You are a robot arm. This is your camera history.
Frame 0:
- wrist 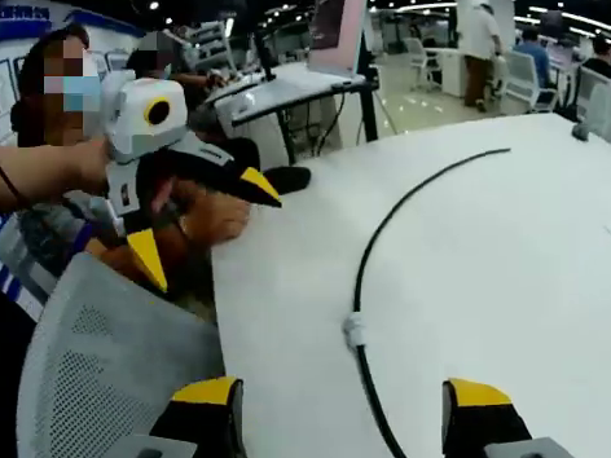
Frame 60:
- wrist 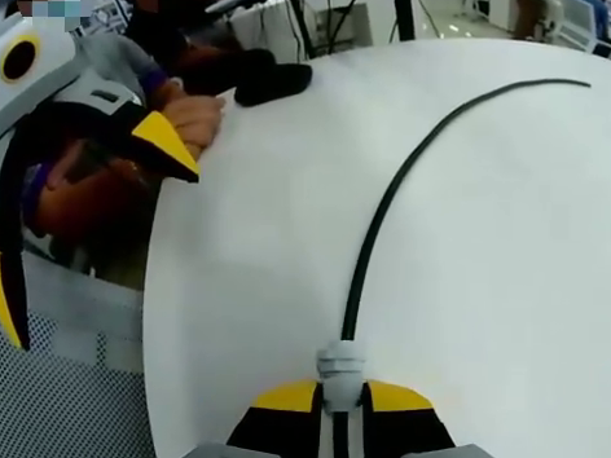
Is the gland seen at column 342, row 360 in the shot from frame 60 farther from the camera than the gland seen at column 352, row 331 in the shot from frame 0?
No
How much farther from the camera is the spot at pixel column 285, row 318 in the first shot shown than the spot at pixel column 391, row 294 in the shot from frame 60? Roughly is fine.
99 mm
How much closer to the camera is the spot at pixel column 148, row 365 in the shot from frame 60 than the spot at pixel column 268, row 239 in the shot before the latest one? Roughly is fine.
165 mm
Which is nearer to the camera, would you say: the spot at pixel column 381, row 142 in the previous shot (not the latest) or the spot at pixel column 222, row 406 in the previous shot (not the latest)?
The spot at pixel column 222, row 406 in the previous shot (not the latest)
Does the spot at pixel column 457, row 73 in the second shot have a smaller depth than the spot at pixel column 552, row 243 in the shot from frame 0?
No
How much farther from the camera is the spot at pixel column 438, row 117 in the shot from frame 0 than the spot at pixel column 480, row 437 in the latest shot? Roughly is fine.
2075 mm
